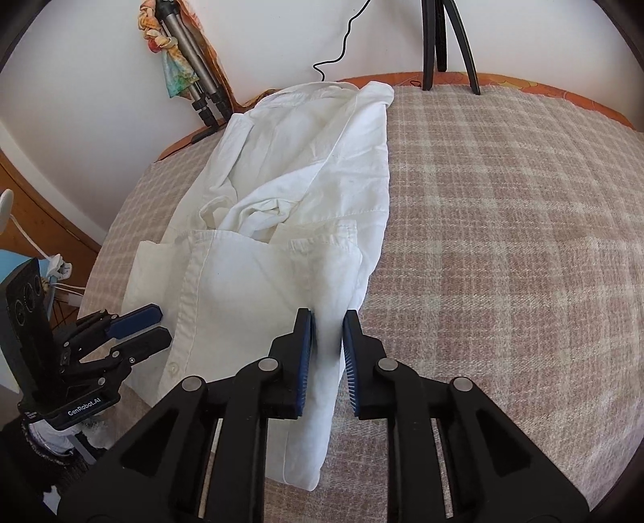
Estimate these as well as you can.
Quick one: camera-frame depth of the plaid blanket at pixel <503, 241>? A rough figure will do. 142 mm
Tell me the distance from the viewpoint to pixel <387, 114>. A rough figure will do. 255 mm
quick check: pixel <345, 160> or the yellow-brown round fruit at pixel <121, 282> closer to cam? can't see any yellow-brown round fruit
